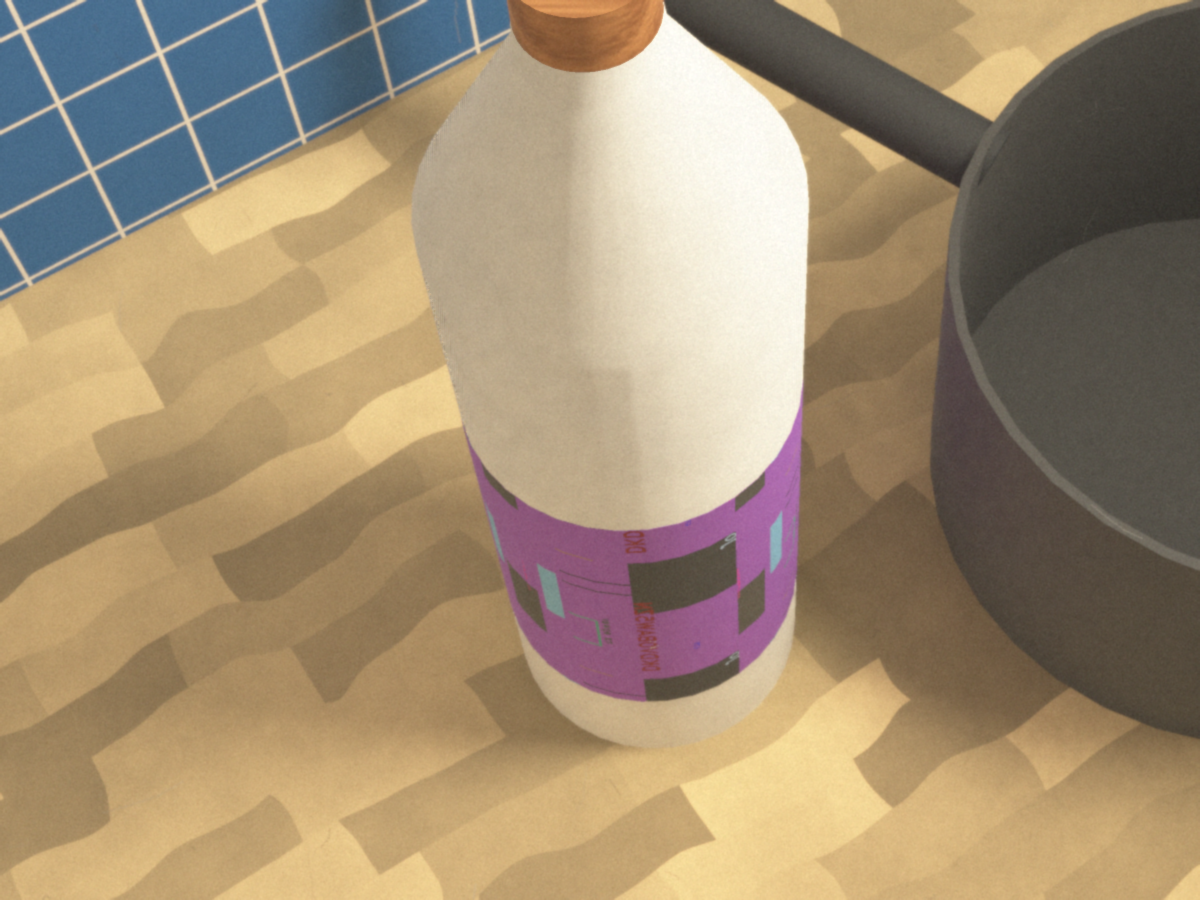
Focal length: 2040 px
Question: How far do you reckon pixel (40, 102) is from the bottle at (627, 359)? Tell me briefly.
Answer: Looks like 31.9 centimetres.

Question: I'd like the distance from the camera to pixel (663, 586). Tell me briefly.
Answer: 52.9 centimetres, roughly.

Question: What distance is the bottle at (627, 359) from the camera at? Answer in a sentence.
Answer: The camera is 42.9 centimetres from the bottle at (627, 359).

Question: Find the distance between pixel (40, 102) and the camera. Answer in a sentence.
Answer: I'd say 66.7 centimetres.

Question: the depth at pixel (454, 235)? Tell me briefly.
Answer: About 43.2 centimetres from the camera.

